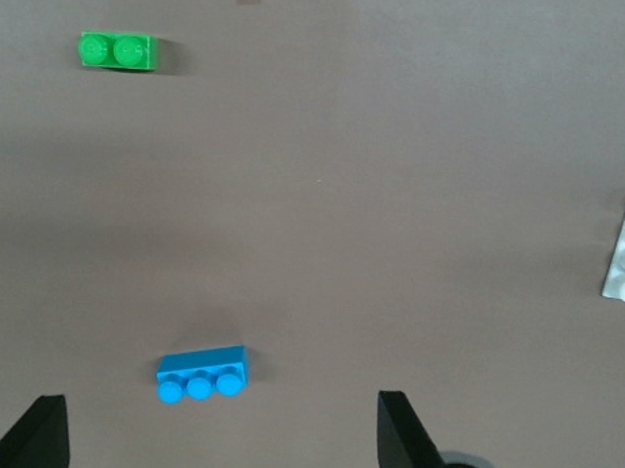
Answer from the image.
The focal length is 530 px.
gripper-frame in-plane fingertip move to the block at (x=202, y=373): Left 5.1 cm, then down 15.4 cm.
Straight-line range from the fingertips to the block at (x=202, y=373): 41.8 cm.
